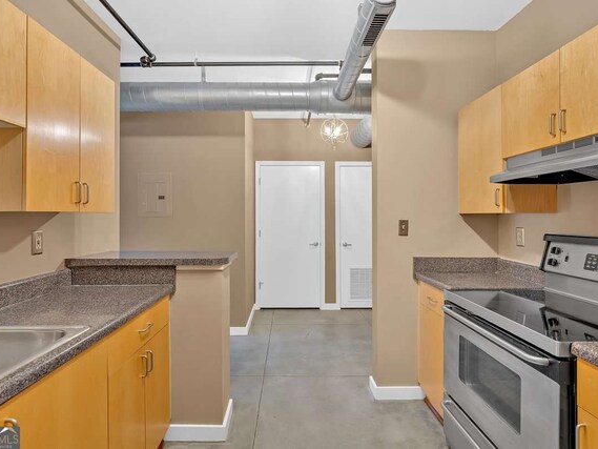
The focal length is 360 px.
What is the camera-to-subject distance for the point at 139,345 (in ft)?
5.41

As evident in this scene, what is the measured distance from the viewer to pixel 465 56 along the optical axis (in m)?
2.69

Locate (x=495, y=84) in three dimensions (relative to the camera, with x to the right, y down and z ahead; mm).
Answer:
(1434, -1022, 2679)

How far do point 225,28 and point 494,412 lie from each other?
288 centimetres

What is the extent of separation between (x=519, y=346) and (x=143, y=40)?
318cm

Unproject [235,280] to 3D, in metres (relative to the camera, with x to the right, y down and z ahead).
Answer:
(-0.72, 0.63, 4.07)

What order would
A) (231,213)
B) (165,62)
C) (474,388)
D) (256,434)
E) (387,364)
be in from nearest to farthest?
(474,388) → (256,434) → (387,364) → (165,62) → (231,213)

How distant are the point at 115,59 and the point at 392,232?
243 centimetres

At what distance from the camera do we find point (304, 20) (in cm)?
255

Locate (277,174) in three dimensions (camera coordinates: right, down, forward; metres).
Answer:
(-0.30, -0.70, 5.03)

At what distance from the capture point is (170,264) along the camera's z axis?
2.05 metres

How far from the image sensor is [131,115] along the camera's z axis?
3.98 m

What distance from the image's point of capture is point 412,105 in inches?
105

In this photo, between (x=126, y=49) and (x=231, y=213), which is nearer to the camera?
(x=126, y=49)

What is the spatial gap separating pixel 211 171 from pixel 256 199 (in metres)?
1.07

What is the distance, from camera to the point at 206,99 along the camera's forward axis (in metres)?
3.22

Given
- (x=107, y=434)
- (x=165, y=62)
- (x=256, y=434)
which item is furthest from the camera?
(x=165, y=62)

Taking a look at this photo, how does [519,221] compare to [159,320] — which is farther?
[519,221]

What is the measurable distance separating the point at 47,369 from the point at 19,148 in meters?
0.86

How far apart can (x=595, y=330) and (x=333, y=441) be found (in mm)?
1508

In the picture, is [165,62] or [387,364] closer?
[387,364]

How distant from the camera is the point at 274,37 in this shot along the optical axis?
2783 millimetres

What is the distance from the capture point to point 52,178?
1.48 metres
